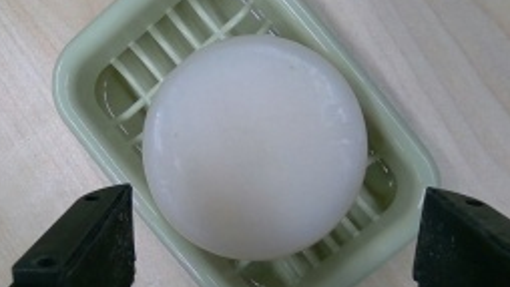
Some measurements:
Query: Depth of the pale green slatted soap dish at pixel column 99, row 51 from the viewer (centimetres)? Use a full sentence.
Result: The z-distance from the camera to the pale green slatted soap dish at pixel column 99, row 51 is 14.5 centimetres.
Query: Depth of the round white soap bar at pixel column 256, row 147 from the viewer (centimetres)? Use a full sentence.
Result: The z-distance from the camera to the round white soap bar at pixel column 256, row 147 is 11.7 centimetres.
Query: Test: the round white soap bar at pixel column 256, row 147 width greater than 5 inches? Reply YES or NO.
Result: NO.
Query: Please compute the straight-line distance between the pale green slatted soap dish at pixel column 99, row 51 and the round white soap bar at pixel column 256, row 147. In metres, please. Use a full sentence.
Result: The distance from the pale green slatted soap dish at pixel column 99, row 51 to the round white soap bar at pixel column 256, row 147 is 0.067 metres.
